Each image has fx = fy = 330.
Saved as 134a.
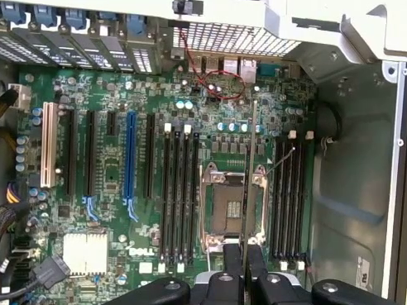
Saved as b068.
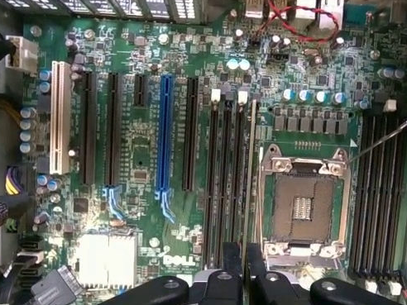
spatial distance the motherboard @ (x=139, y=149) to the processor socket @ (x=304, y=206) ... 14.3 centimeters
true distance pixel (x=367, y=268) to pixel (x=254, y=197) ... 11.4 centimeters
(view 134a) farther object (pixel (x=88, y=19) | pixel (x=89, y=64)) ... Pixel (x=89, y=64)
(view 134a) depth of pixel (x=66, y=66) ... 33.7 centimeters
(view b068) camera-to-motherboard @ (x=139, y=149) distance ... 26.5 centimeters
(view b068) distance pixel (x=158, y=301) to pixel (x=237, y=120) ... 18.2 centimeters
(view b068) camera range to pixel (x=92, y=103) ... 25.6 centimeters
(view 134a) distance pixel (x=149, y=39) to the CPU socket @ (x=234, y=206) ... 20.1 centimeters
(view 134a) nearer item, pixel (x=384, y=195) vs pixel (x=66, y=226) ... Pixel (x=384, y=195)
